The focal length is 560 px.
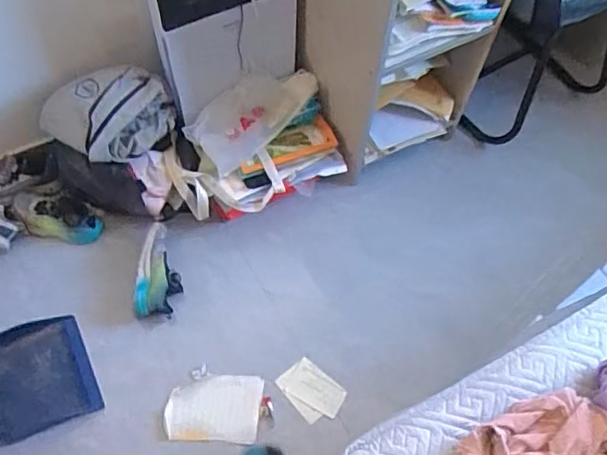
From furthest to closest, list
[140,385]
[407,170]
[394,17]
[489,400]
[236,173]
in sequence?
1. [407,170]
2. [236,173]
3. [140,385]
4. [394,17]
5. [489,400]

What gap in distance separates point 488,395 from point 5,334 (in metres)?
1.015

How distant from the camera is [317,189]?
1.494 metres

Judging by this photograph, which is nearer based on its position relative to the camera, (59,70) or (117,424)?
(117,424)

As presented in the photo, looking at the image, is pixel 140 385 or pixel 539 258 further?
pixel 539 258

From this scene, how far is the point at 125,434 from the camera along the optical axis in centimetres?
119.6

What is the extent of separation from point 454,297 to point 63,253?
38.03 inches

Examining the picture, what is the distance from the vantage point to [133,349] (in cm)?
127.8

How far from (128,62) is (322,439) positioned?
36.93 inches

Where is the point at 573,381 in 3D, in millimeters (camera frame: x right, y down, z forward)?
(392, 224, 807)

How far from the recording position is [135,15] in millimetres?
1192

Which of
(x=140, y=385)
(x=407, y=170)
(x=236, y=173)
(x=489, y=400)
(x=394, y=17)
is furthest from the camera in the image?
(x=407, y=170)

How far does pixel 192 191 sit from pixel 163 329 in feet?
1.122

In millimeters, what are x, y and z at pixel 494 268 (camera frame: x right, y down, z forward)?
(493, 106, 1445)

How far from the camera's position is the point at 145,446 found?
118.8 centimetres

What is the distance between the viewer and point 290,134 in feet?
4.662

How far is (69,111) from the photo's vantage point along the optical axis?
4.253ft

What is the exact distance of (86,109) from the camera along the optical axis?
1.257 metres

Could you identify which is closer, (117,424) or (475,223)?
(117,424)

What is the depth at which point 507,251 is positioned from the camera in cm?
147.9

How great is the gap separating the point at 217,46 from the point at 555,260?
3.318 ft

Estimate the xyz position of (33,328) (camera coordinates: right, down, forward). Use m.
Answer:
(-0.605, 0.226, 1.269)

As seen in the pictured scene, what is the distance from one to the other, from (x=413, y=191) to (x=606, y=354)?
765 millimetres
